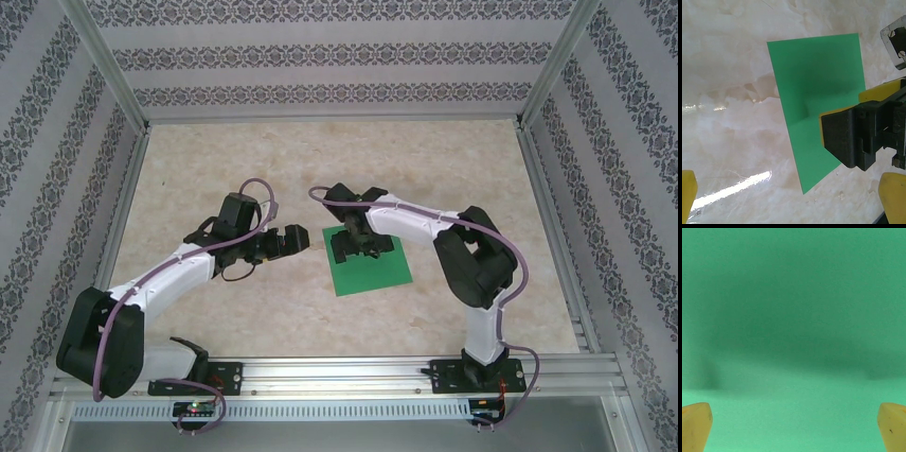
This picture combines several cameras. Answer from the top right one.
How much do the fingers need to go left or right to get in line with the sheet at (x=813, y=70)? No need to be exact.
right by 3 centimeters
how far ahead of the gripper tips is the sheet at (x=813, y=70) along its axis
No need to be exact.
17 centimeters
